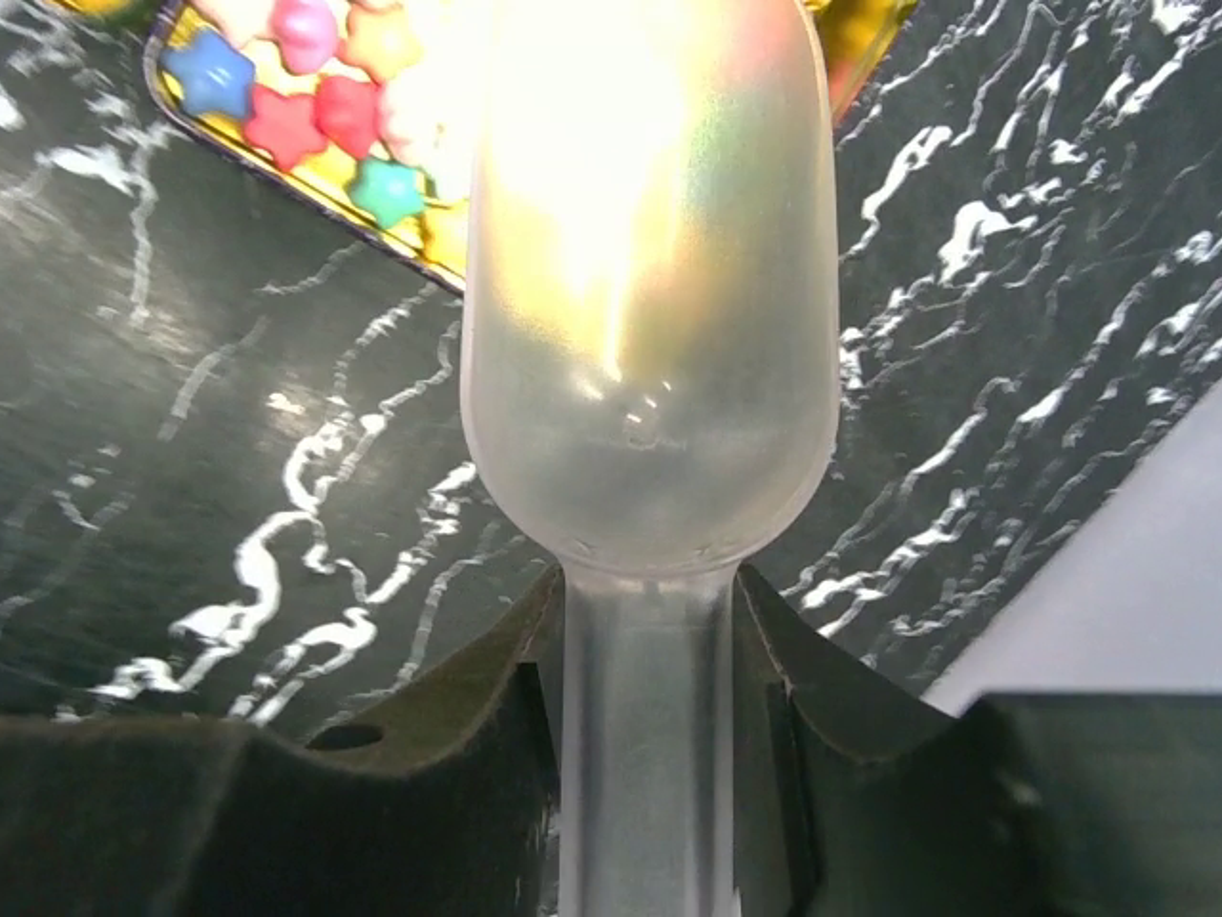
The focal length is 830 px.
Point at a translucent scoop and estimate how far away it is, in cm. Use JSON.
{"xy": [652, 373], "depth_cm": 11.6}
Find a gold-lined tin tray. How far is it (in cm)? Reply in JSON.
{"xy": [314, 85], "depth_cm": 23.8}
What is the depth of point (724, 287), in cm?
11.6
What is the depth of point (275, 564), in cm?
31.0
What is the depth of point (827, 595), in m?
0.448
